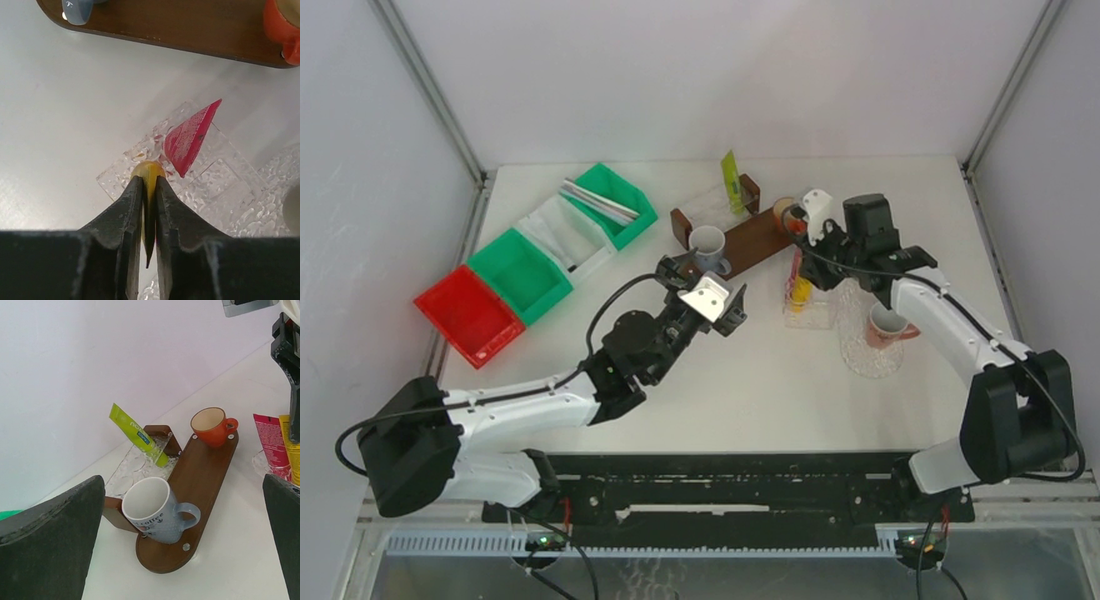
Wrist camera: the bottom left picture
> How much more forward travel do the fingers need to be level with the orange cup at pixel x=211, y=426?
approximately 26.2 centimeters
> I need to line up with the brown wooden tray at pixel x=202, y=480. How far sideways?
right 2.8 centimeters
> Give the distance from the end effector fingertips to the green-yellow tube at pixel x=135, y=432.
approximately 34.8 centimeters
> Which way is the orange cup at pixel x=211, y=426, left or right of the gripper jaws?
right
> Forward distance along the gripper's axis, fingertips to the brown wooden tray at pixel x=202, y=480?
approximately 17.4 centimeters
